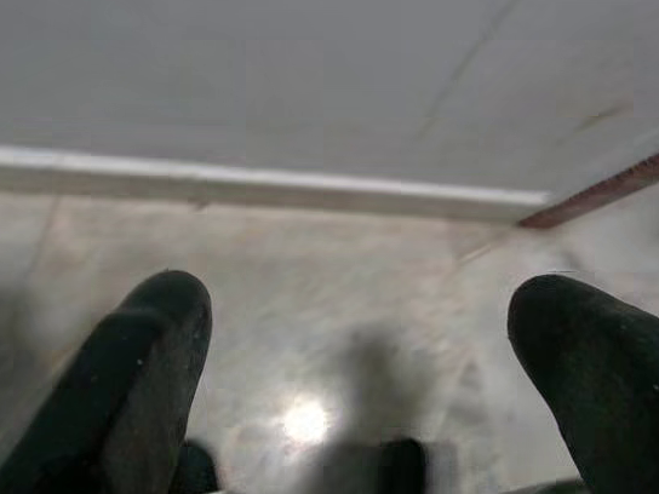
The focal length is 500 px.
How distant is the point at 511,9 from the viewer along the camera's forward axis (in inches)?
14.59

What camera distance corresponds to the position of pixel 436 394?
694 mm

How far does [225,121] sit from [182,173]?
0.411ft

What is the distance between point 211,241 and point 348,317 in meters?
0.22

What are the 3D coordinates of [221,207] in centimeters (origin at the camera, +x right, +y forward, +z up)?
(-15.0, 68.3, 5.3)

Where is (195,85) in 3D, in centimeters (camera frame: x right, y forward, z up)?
(-12.2, 45.0, 14.7)

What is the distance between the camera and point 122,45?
15.59 inches

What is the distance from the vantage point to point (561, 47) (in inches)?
16.30

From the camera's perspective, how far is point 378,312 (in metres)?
0.70

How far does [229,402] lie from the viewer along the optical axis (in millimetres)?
618

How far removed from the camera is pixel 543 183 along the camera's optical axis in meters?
0.69

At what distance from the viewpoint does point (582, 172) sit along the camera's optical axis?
653mm

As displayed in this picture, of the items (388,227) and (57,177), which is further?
(388,227)

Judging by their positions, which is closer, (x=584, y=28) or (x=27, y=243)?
(x=584, y=28)

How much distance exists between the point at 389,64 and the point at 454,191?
11.96 inches

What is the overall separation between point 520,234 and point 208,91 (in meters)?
0.57

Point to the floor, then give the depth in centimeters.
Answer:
[305, 420], 63.6 centimeters
